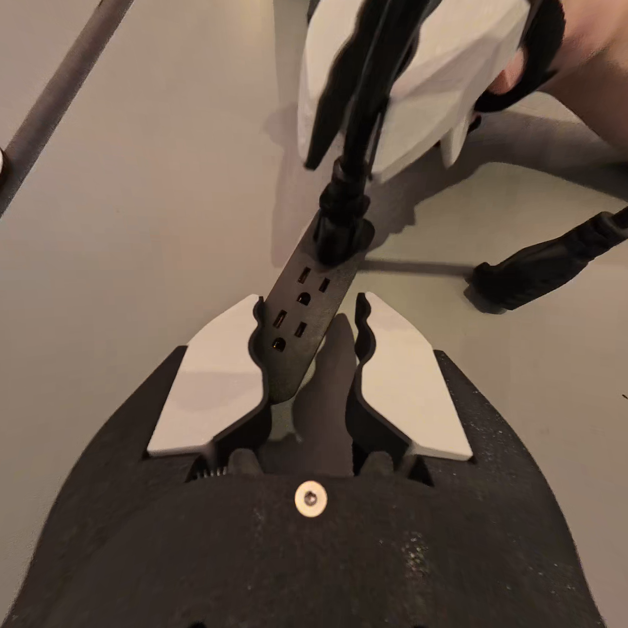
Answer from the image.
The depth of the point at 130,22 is 216 mm.
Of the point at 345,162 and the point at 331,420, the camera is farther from the point at 331,420.
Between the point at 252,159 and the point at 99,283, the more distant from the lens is the point at 252,159.
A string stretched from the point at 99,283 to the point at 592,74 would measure 326 mm.
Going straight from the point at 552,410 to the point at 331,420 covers 139 mm.
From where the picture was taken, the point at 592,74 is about 156 mm away.
